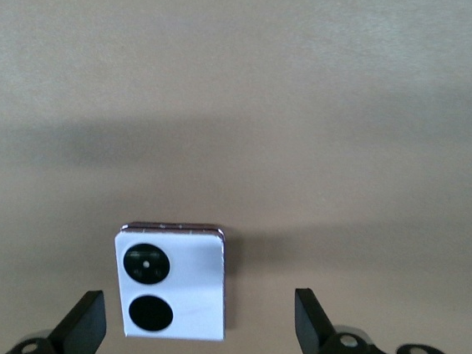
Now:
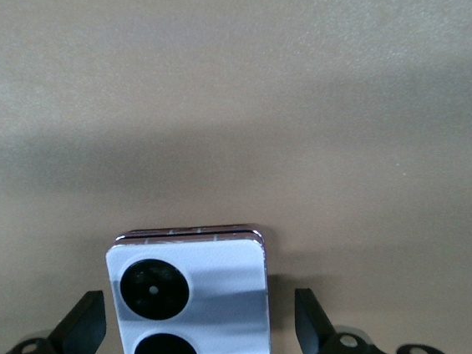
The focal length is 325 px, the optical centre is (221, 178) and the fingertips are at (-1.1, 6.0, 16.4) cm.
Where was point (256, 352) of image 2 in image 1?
[214, 313]
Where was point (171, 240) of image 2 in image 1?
[160, 231]
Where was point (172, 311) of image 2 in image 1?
[157, 279]
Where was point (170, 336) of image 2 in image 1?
[154, 297]
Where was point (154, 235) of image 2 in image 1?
[149, 227]
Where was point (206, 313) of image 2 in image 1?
[180, 285]
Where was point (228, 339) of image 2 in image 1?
[194, 303]
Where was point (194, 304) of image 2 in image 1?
[173, 278]
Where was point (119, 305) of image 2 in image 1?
[121, 272]
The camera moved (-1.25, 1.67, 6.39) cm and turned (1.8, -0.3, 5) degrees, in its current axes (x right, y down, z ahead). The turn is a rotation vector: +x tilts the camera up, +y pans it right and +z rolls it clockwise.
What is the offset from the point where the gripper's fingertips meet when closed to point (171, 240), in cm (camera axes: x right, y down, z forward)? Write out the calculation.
In image 1: (160, 231)
Lens distortion: small
Without the rotation = (160, 231) rotated by (-1.8, 0.3, -5) degrees = (167, 247)
Shift in y = 247 - 240 = 7 px, too small to triangulate
Depth ≈ 14.5 cm
Right of the camera = (x - centre x) · depth / focal length = (171 - 221) · 14.5 / 325 = -2.2 cm
Down from the camera = (y - centre y) · depth / focal length = (240 - 178) · 14.5 / 325 = 2.8 cm
From the fingertips = (right, down, depth) - fingertips = (-2.2, 2.8, 14.5) - (-1.1, 6.0, 16.4) = (-1.1, -3.2, -1.9) cm
Would closing now pinch that exact spot? no
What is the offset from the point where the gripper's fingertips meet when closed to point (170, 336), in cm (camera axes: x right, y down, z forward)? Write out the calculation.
In image 1: (154, 297)
Lens distortion: small
Without the rotation = (154, 297) rotated by (-1.8, 0.3, -5) degrees = (166, 314)
Shift in y = 314 - 336 = -22 px
Pixels from centre = 314 - 178 = 136 px
Depth = (focal length · move down - pixels from centre · move ahead) / shift = (325 · 1.67 - 136 · 6.39) / (-22) = (542.75 - 869.04) / (-22) = -326.29 / (-22) = 14.8 cm
Right of the camera = (x - centre x) · depth / focal length = (170 - 221) · 14.8 / 325 = -2.3 cm
Down from the camera = (y - centre y) · depth / focal length = (336 - 178) · 14.8 / 325 = 7.2 cm
From the fingertips = (right, down, depth) - fingertips = (-2.3, 7.2, 14.8) - (-1.1, 6.0, 16.4) = (-1.2, 1.2, -1.6) cm
Would closing now pinch that exact spot? maybe
